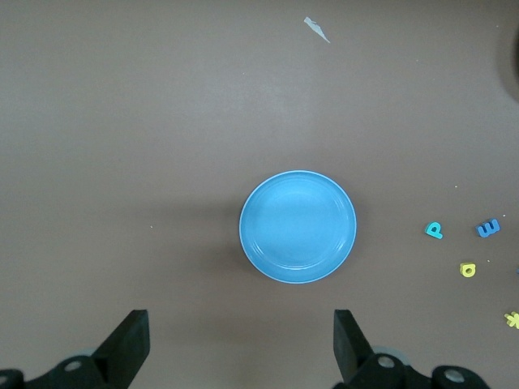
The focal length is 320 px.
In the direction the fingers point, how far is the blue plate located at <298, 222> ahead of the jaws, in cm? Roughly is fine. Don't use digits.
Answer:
Thirty-eight centimetres.
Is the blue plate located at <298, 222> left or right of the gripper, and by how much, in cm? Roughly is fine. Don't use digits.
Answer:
Right by seven centimetres.
